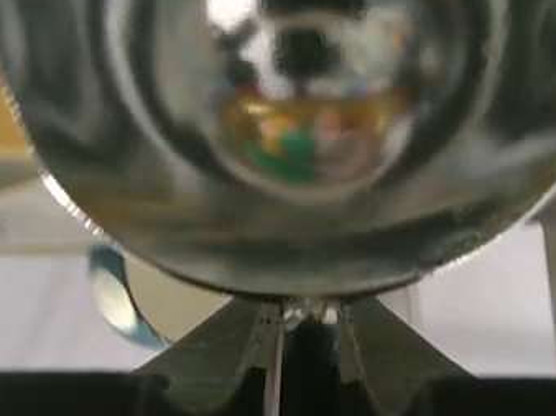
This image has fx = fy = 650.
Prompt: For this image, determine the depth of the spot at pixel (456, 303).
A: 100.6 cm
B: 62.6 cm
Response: B

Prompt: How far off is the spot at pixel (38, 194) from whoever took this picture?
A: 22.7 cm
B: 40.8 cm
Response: B

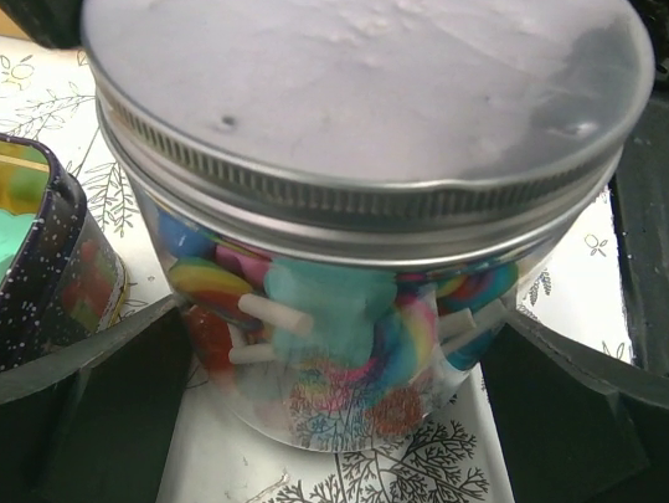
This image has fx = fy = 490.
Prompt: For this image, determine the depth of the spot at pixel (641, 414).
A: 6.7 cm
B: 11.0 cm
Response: A

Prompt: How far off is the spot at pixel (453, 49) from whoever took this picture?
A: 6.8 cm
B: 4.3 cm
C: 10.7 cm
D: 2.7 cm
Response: A

